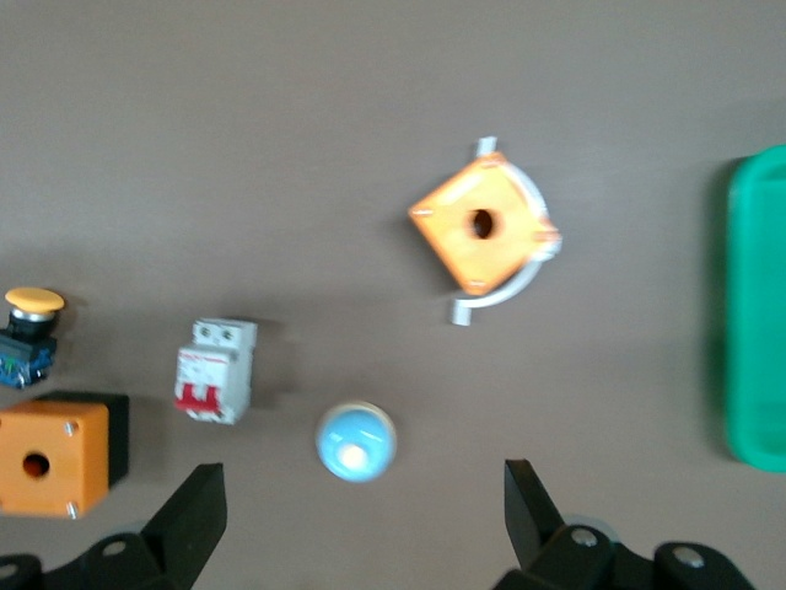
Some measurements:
Q: Is the orange box farther from the camera than the green tray, or is it the other way around?
Options: the green tray | the orange box
A: the green tray
Q: For a two-finger grasp, how wide is the blue dome button?
Options: 11.3 centimeters | 6.5 centimeters
A: 6.5 centimeters
Q: So how far away from us is the circuit breaker in this picture?
Options: 34.9 centimeters | 23.2 centimeters | 15.3 centimeters
A: 34.9 centimeters
Q: I'd like the distance from the camera to the blue dome button.
Options: 37.7 centimeters | 67.4 centimeters | 21.0 centimeters
A: 37.7 centimeters
